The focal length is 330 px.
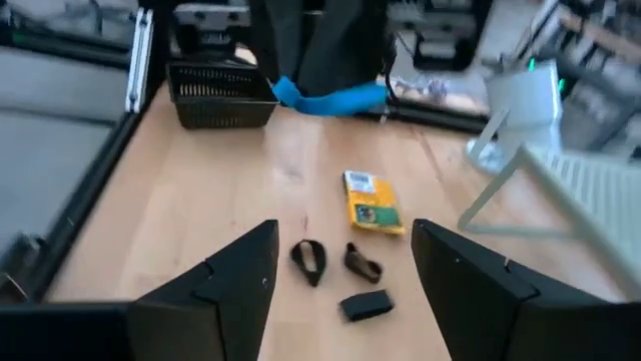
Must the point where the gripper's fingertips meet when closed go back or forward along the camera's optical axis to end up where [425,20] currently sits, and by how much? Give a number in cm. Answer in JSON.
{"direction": "forward", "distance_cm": 7.0}

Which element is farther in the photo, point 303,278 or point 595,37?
point 595,37

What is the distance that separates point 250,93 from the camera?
57.9 cm

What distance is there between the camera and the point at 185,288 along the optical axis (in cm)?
6.2

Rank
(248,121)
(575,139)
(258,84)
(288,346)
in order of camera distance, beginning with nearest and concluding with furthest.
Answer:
(288,346) < (248,121) < (258,84) < (575,139)

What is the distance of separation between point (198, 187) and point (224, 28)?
251 millimetres

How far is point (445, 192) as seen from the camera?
530mm

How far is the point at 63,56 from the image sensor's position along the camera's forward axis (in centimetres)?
52.1

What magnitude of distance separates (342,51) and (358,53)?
0.83 inches

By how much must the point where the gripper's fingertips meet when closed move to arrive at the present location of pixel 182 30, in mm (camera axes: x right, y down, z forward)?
(-94, -109, 89)

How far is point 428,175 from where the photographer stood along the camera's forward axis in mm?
551

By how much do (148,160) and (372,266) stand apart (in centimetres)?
30.9

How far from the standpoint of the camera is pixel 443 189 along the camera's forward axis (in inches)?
21.10

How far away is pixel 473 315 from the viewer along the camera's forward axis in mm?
73

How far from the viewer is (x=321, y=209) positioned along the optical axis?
0.433m

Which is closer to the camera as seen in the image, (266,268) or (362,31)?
(266,268)

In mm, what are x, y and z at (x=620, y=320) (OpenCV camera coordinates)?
(39, 18, 42)

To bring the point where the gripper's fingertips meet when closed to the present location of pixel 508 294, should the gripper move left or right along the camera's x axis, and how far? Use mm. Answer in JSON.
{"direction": "right", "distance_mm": 26}

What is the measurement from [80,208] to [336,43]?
1.110ft

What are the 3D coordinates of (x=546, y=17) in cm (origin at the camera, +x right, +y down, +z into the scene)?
(243.2, -172.6, 345.1)

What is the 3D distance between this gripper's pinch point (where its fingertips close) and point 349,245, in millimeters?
287

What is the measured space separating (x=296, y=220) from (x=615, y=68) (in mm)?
3981

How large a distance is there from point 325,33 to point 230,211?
0.947ft

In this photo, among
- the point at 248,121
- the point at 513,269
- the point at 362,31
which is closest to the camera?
the point at 513,269

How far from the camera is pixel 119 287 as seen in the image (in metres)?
0.297

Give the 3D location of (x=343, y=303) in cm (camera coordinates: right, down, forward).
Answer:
(2.4, 12.6, 33.2)

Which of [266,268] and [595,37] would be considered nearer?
[266,268]
